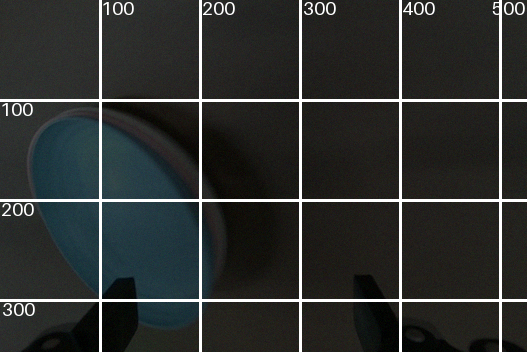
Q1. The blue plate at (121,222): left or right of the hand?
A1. left

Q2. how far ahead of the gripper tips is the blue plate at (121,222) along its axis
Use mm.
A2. 168

